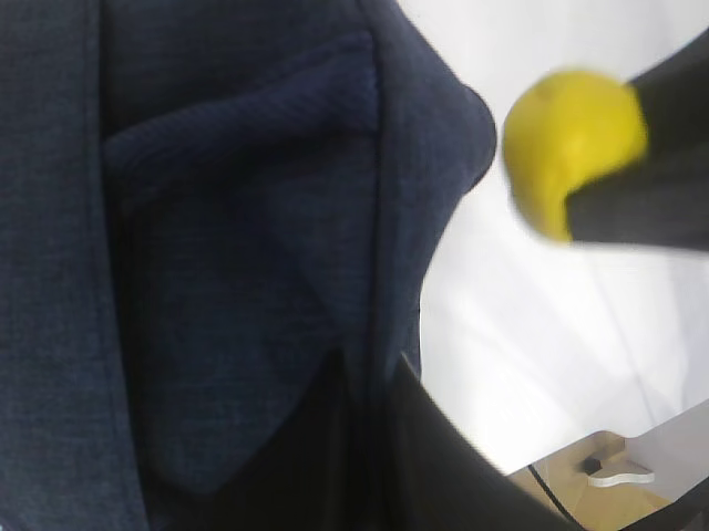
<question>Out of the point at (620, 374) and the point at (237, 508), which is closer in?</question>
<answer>The point at (237, 508).</answer>
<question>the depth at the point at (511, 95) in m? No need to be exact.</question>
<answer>0.43 m.</answer>
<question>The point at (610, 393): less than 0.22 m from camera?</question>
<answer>No.</answer>
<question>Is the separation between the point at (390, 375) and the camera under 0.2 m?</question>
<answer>Yes.</answer>
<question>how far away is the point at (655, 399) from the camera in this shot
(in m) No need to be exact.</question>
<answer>0.54 m.</answer>
